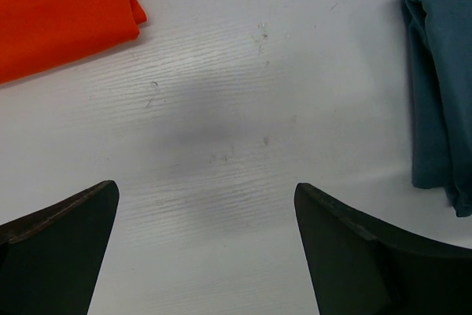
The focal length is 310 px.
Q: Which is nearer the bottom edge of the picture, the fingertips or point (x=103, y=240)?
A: Point (x=103, y=240) is closer to the bottom edge than the fingertips.
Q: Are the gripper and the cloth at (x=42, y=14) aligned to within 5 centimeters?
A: nope
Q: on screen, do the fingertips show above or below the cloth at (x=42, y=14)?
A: In the image, the fingertips are below the cloth at (x=42, y=14).
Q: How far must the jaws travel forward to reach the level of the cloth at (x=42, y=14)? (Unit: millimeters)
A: Something like 120 millimeters.
